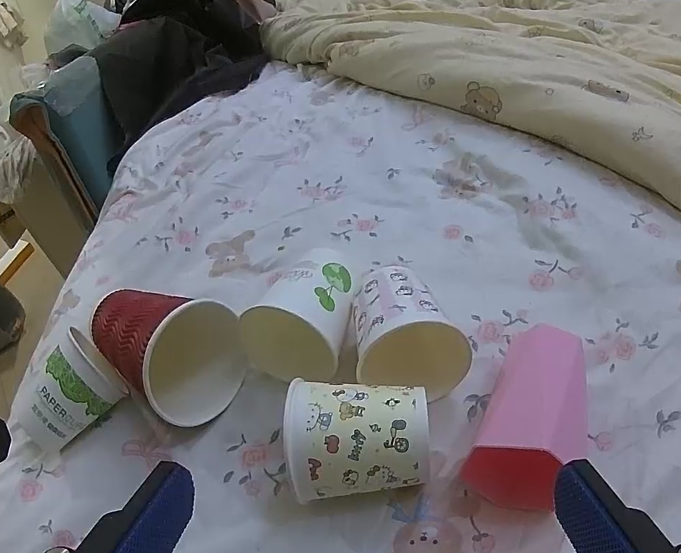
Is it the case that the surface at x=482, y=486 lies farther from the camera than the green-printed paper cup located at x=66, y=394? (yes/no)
no

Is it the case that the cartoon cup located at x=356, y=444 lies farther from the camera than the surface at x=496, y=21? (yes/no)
no

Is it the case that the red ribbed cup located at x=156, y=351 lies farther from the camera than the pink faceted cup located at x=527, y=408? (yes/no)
yes

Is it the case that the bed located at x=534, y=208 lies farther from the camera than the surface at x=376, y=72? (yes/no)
no

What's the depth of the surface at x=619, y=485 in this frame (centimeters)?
18.8 centimeters

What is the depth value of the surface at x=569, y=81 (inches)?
16.8 inches

